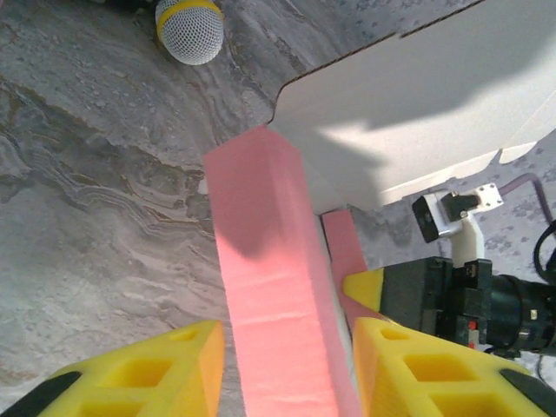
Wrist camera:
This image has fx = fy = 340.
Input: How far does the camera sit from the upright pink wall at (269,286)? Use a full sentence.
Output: The estimated depth of the upright pink wall at (269,286) from the camera is 4.4in.
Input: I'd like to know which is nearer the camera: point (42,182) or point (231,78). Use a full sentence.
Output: In the comparison between point (42,182) and point (231,78), the closer to the camera is point (42,182).
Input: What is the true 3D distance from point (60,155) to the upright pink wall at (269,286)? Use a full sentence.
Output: The distance of point (60,155) from the upright pink wall at (269,286) is about 6.4in.
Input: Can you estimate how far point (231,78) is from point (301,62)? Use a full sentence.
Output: The distance separating point (301,62) and point (231,78) is roughly 6.0in.
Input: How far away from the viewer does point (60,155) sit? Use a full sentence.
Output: The z-distance from the camera to point (60,155) is 7.8in.
